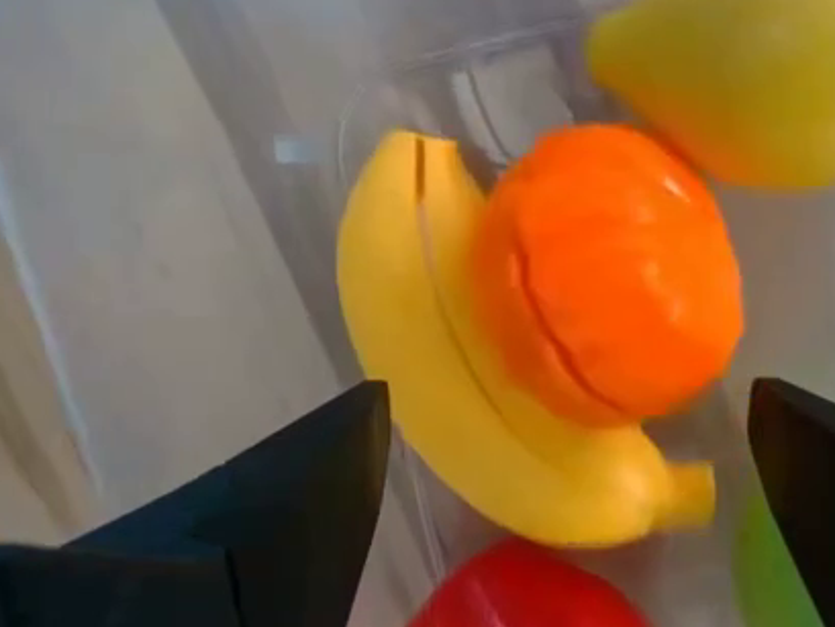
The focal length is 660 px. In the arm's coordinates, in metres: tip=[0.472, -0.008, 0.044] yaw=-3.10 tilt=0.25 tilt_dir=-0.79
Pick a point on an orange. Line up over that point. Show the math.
Orange: at (605, 264)
Spot straight below the gripper: (578, 401)
Error right in the image: about 0.004 m
Error up in the image: about 0.024 m
Image right, in the arm's axes = (cos(yaw), sin(yaw)) = (cos(-3.10), sin(-3.10)) = (-0.999, -0.042)
Image up, in the arm's axes = (-sin(yaw), cos(yaw)) = (0.042, -0.999)
Move = error right * image right + error up * image up = 0.004 * (-0.999, -0.042) + 0.024 * (0.042, -0.999) = (-0.003, -0.024) m
New position = tip + move = (0.472, -0.008) + (-0.003, -0.024) = (0.469, -0.032) m
Distance to move = sqrt((-0.003)^2 + (-0.024)^2) = 0.024 m
Lined up before moving (within 0.02 m)? 0.024 >= 0.02, so no
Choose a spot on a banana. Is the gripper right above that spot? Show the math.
Banana: at (576, 485)
Spot straight below the gripper: (578, 401)
Error right in the image: about -0.001 m
Error up in the image: about -0.020 m
Image right, in the arm's axes = (cos(yaw), sin(yaw)) = (cos(-3.10), sin(-3.10)) = (-0.999, -0.042)
Image up, in the arm's axes = (-sin(yaw), cos(yaw)) = (0.042, -0.999)
Move = error right * image right + error up * image up = -0.001 * (-0.999, -0.042) + (-0.020) * (0.042, -0.999) = (0.000, 0.020) m
New position = tip + move = (0.472, -0.008) + (0.000, 0.020) = (0.472, 0.012) m
Distance to move = sqrt(0.000^2 + 0.020^2) = 0.02000 m
Lined up (within 0.02 m)? 0.02000 >= 0.02, so no
